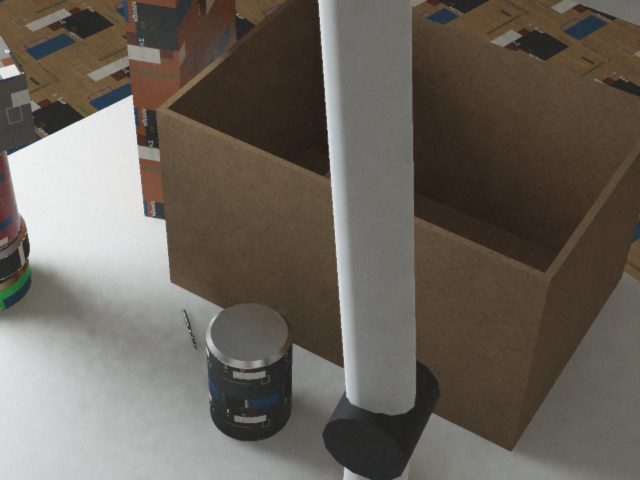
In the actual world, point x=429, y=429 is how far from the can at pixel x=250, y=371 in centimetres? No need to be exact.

~19 centimeters.

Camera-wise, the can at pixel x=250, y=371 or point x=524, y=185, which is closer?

The can at pixel x=250, y=371.

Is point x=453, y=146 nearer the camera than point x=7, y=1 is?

Yes.

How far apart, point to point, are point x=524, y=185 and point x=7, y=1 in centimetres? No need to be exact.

~203 centimeters.

